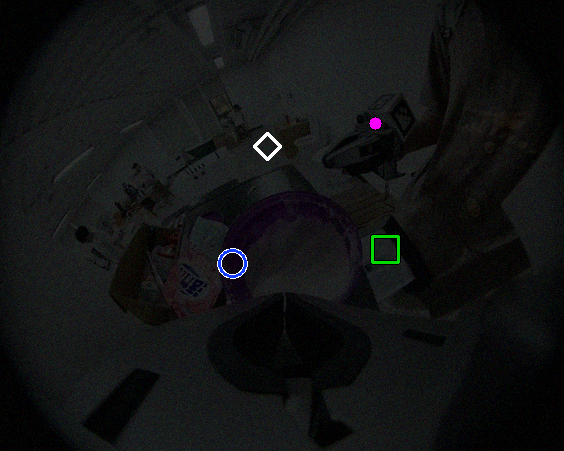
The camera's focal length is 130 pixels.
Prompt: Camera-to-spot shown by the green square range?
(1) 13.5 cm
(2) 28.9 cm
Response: 2

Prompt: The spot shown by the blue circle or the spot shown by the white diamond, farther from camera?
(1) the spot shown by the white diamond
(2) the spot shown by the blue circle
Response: 1

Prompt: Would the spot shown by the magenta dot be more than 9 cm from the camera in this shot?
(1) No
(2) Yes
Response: 2

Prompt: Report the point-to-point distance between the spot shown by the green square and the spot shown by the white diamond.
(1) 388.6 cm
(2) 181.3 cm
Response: 1

